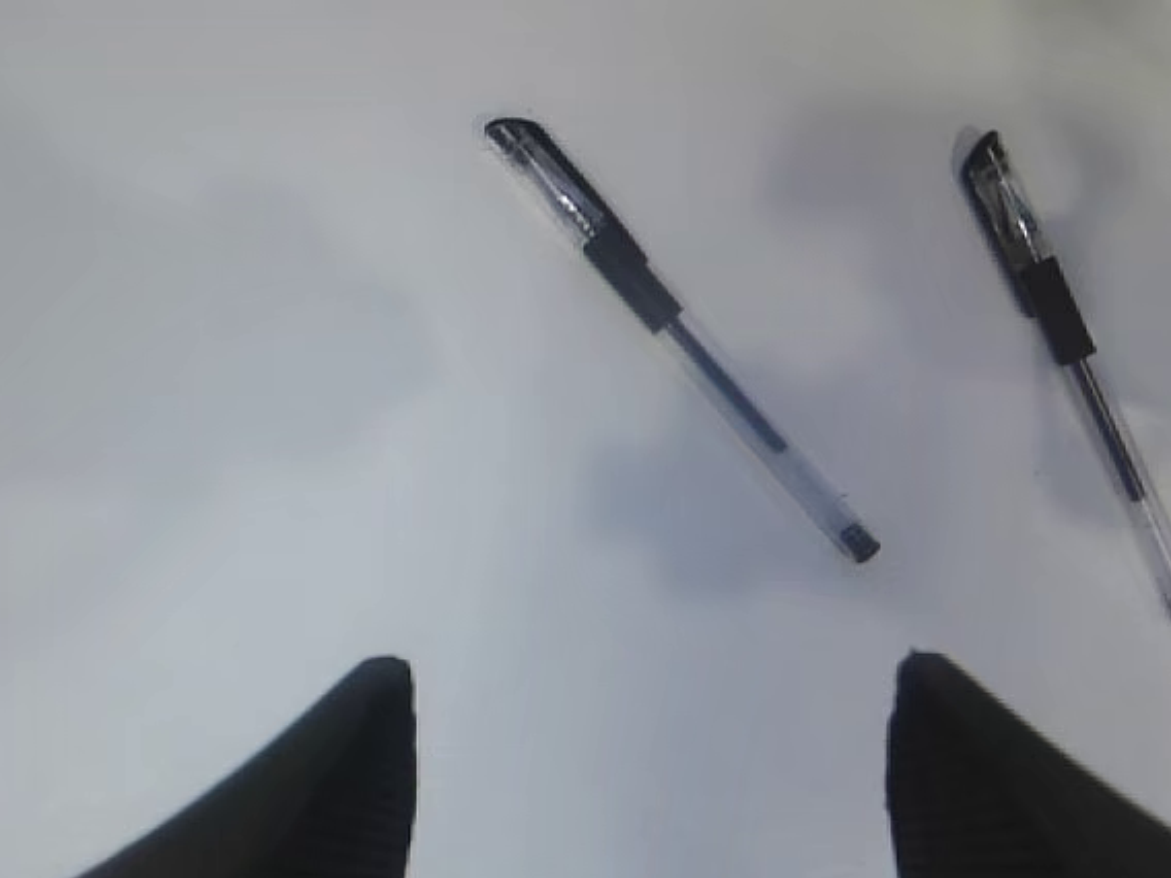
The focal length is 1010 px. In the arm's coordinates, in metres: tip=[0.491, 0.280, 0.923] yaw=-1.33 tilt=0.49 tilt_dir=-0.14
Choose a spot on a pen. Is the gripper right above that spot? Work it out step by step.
Pen: at (605, 242)
Where the gripper would land: (539, 629)
Gap right in the image ≈ 0.014 m
Gap up in the image ≈ 0.100 m
Image right, in the arm's axes = (cos(yaw), sin(yaw)) = (cos(-1.33), sin(-1.33)) = (0.238, -0.971)
Image up, in the arm's axes = (-sin(yaw), cos(yaw)) = (0.971, 0.238)
Move = gap right × image right + gap up × image up = 0.014 × (0.238, -0.971) + 0.100 × (0.971, 0.238) = (0.100, 0.010) m
New position = tip + move = (0.491, 0.280) + (0.100, 0.010) = (0.591, 0.290) m
Distance to move = √(0.100² + 0.010²) = 0.100 m
Lined up (within 0.02 m)? 0.100 ≥ 0.02, so no
